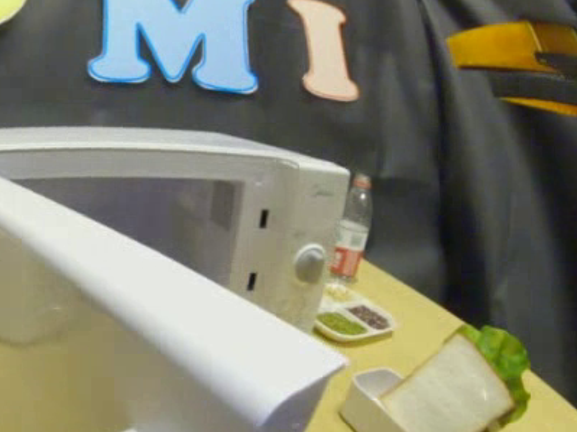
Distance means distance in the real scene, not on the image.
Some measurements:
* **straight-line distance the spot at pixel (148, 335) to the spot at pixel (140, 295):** 1.5cm
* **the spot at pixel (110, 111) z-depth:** 78.5cm
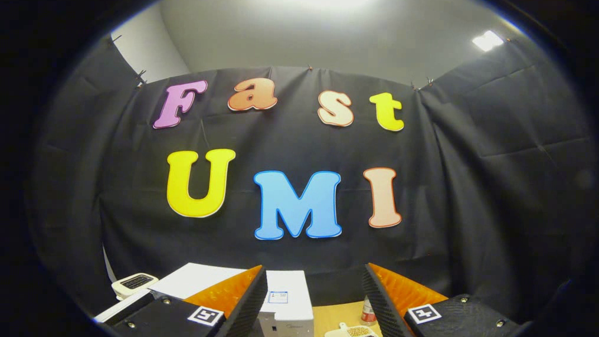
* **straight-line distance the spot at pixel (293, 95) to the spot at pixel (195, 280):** 93.1cm
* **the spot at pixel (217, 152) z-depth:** 72.6cm
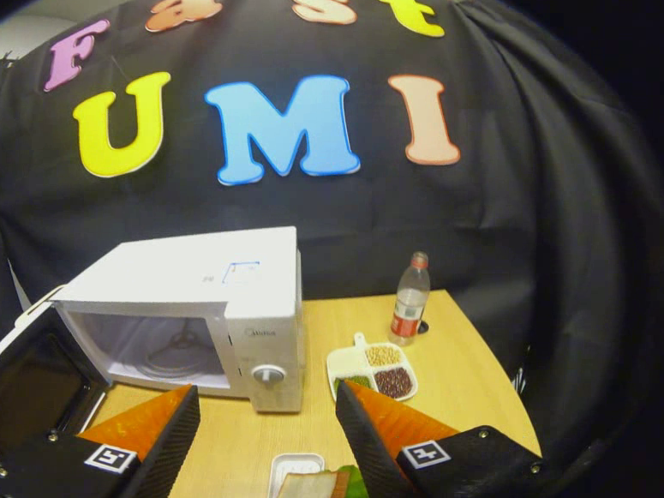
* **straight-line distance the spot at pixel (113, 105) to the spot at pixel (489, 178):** 106.0cm
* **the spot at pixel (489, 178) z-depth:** 69.7cm
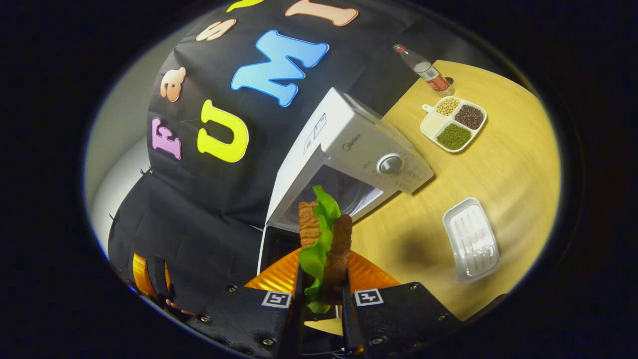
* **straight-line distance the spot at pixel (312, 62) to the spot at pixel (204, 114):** 53.1cm
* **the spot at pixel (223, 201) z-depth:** 84.1cm
